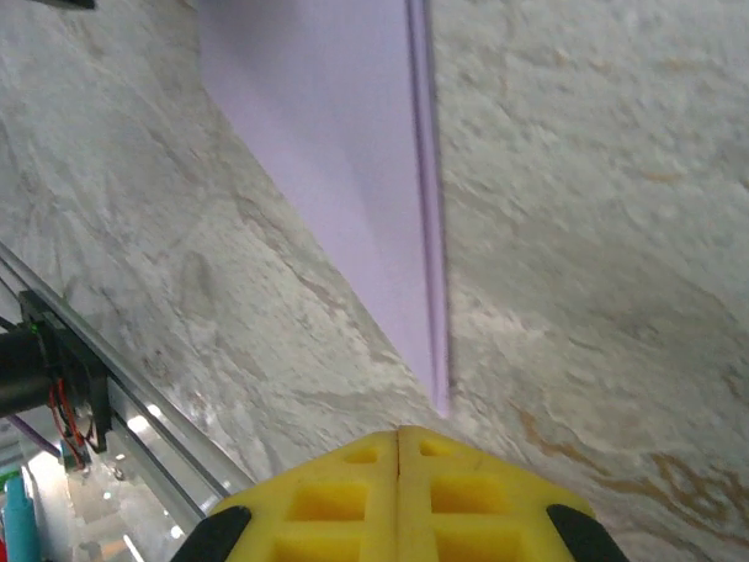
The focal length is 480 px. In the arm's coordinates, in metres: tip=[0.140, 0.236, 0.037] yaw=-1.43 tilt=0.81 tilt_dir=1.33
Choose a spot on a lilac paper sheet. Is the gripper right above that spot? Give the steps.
Lilac paper sheet: at (315, 61)
Spot straight below the gripper: (473, 411)
Gap right in the image ~ -0.047 m
Gap up in the image ~ 0.084 m
Image right, in the arm's axes = (cos(yaw), sin(yaw)) = (cos(-1.43), sin(-1.43)) = (0.140, -0.990)
Image up, in the arm's axes = (-sin(yaw), cos(yaw)) = (0.990, 0.140)
Move = gap right * image right + gap up * image up = -0.047 * (0.140, -0.990) + 0.084 * (0.990, 0.140) = (0.077, 0.058) m
Target = tip + move = (0.140, 0.236) + (0.077, 0.058) = (0.217, 0.294) m
Distance to move = sqrt(0.077**2 + 0.058**2) = 0.096 m
Lined up (within 0.02 m)? 0.096 >= 0.02, so no
